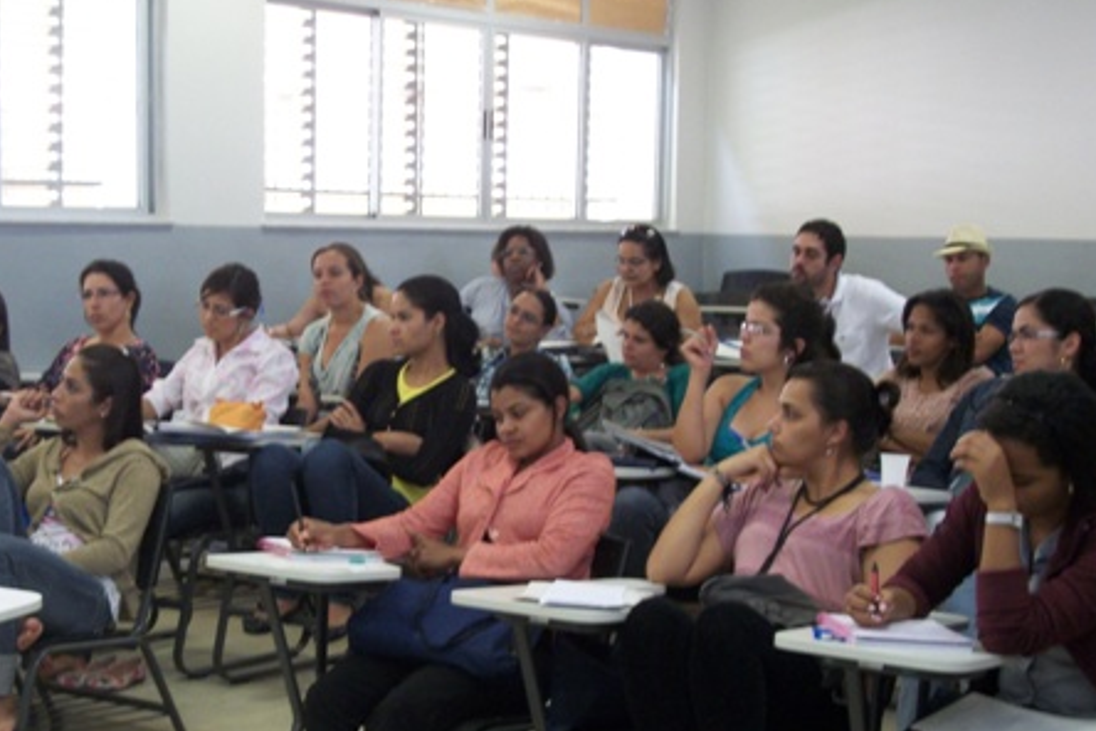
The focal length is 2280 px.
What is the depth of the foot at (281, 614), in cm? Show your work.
Opposite edges: (242, 627), (298, 604)
True size: about 17.3 cm
Size in the image = sqrt((298 - 242)^2 + (627 - 604)^2) = 61 px
Distance = focal length * true size / size in the image = 2280 * 17.3 / 61 = 646.6 cm
